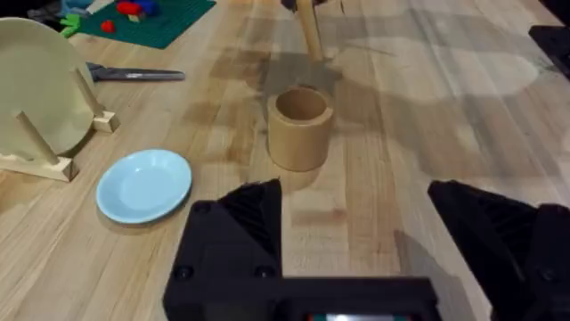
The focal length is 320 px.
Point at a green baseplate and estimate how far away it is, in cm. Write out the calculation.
Position in the image: (153, 32)
Endpoints: (81, 24), (191, 24)
Size in pixels = 191 − 81 = 110 px
Physical size ≈ 16.2 cm
Distance = focal length × physical size ÷ size in pixels = 320 × 16.2 ÷ 110 = 47.1 cm
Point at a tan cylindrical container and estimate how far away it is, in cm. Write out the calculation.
Position in the image: (299, 111)
Endpoints: (300, 86), (300, 170)
Size in pixels = 170 − 86 = 84 px
Physical size ≈ 7.7 cm
Distance = focal length × physical size ÷ size in pixels = 320 × 7.7 ÷ 84 = 29.3 cm
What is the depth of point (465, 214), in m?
0.145
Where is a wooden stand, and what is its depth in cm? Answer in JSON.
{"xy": [54, 168], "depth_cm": 28.1}
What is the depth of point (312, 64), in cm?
42.5
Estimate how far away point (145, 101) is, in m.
0.370
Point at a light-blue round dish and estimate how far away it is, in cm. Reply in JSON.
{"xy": [143, 187], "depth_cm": 28.3}
